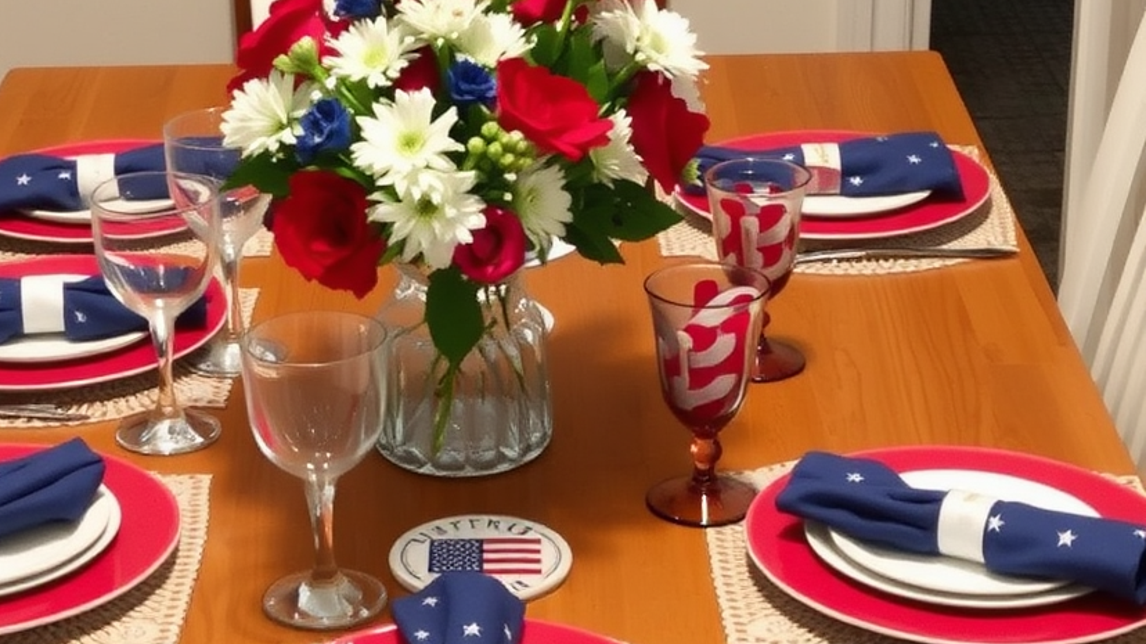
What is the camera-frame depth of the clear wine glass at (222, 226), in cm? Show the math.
Edges: (190, 112), (237, 376)
Physical span parallel to the image plane ≈ 19.4 cm
Apparent span = √((237 − 190)² + (376 − 112)²) = 268 px
Focal length ≈ 2140 px
Depth = focal length × physical span / apparent span = 2140 × 19.4 / 268 = 154.9 cm
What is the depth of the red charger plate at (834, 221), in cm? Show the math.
Edges: (679, 191), (993, 190)
Physical span parallel to the image plane ≈ 25.5 cm
Apparent span = √((993 − 679)² + (191 − 190)²) = 314 px
Depth = focal length × physical span / apparent span = 2140 × 25.5 / 314 = 173.8 cm
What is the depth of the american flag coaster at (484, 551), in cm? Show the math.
Edges: (390, 548), (571, 566)
Physical span parallel to the image plane ≈ 11.1 cm
Apparent span = √((571 − 390)² + (566 − 548)²) = 182 px
Depth = focal length × physical span / apparent span = 2140 × 11.1 / 182 = 130.5 cm
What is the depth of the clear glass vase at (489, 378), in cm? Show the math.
Edges: (515, 278), (515, 469)
Physical span parallel to the image plane ≈ 12.5 cm
Apparent span = 469 − 278 = 191 px
Depth = focal length × physical span / apparent span = 2140 × 12.5 / 191 = 140.1 cm
